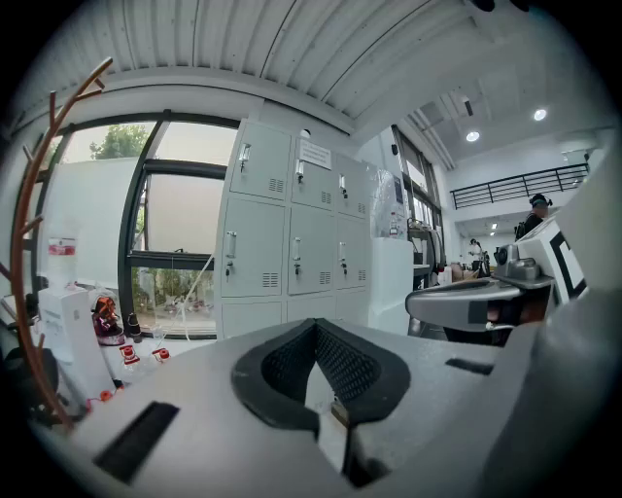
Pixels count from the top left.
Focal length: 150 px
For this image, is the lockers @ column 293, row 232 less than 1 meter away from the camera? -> yes
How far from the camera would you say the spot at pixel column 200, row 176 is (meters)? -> The spot at pixel column 200, row 176 sits about 1.097 meters away.
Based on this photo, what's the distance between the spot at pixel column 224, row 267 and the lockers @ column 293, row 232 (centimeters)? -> ~34.4 centimeters
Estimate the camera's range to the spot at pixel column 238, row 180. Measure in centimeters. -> Close to 58.7 centimeters.
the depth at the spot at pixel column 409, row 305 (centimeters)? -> About 11.9 centimeters.
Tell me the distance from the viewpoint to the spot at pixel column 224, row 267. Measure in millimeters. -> It's 547 millimeters away.
